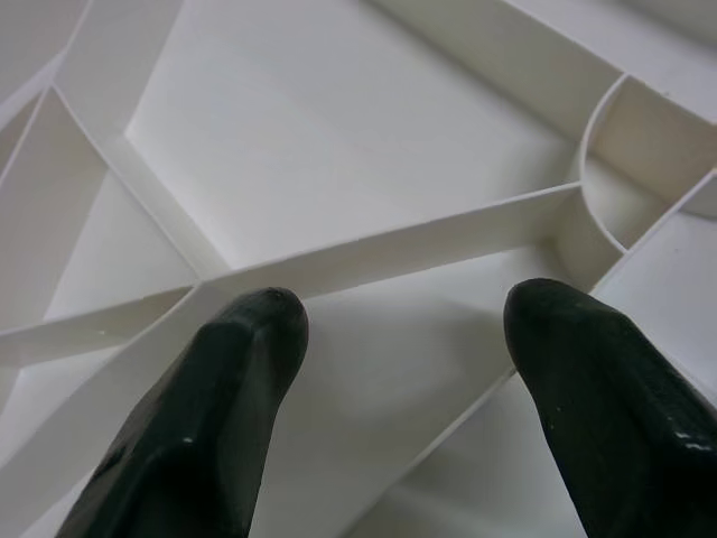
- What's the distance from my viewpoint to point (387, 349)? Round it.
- 0.12 meters
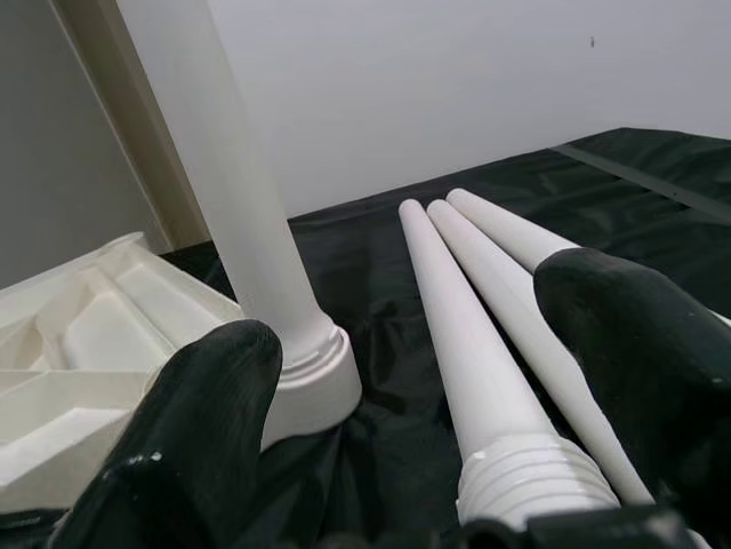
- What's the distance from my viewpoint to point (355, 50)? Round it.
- 0.52 meters
